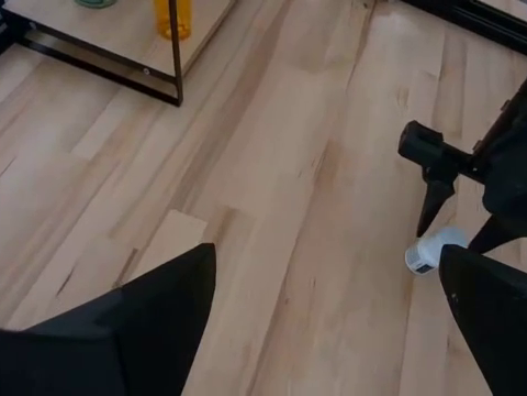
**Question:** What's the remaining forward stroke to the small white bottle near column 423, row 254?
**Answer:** 23.6 centimetres

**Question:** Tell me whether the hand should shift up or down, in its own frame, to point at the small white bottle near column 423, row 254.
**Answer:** down

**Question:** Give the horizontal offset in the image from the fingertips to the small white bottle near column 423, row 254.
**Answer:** right by 11.7 centimetres

